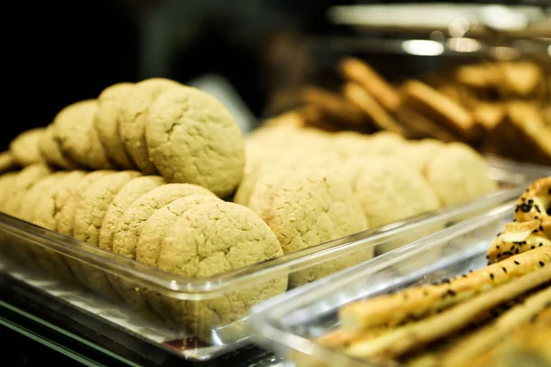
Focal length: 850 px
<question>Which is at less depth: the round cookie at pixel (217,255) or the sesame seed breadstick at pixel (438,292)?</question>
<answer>The sesame seed breadstick is closest.</answer>
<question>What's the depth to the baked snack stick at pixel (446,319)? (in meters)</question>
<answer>Depth: 0.382 meters.</answer>
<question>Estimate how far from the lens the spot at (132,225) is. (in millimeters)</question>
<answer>That's 508 millimeters.</answer>
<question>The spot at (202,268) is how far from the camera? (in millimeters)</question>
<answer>It's roughly 469 millimeters from the lens.</answer>
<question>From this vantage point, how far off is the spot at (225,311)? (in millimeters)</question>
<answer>The spot at (225,311) sits about 455 millimeters away.</answer>
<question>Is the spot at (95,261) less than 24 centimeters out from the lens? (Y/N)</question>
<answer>N.</answer>
